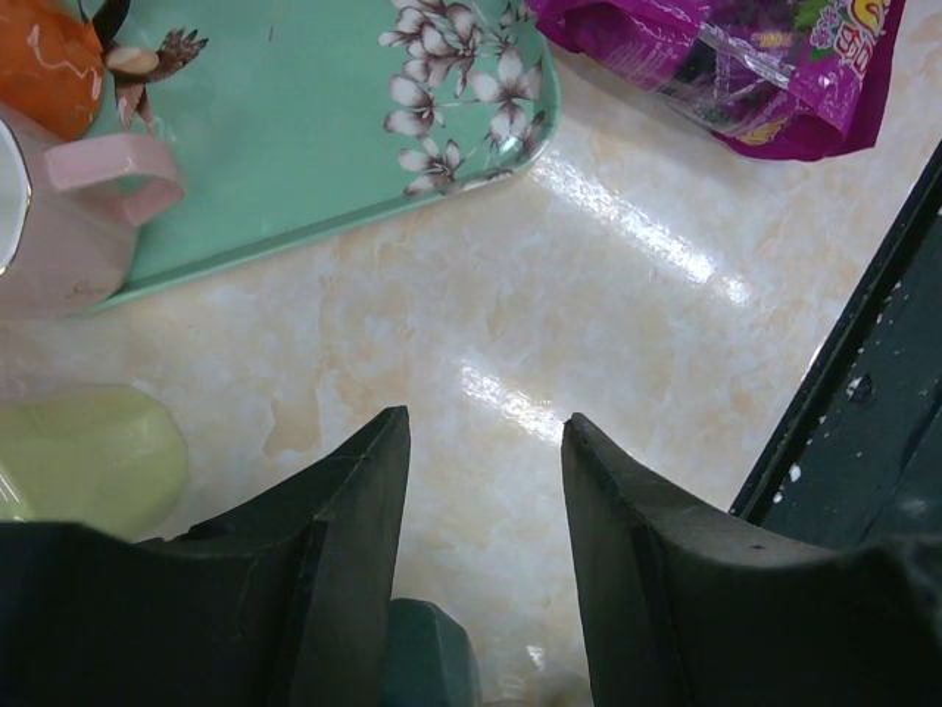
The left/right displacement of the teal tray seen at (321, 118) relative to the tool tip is 0.086 metres to the left.
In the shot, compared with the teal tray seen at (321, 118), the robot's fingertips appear lower.
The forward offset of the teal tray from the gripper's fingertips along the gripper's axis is 0.206 metres.
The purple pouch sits 0.235 metres from the gripper's fingertips.
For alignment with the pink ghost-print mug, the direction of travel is left.
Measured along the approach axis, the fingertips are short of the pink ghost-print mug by 0.086 metres.
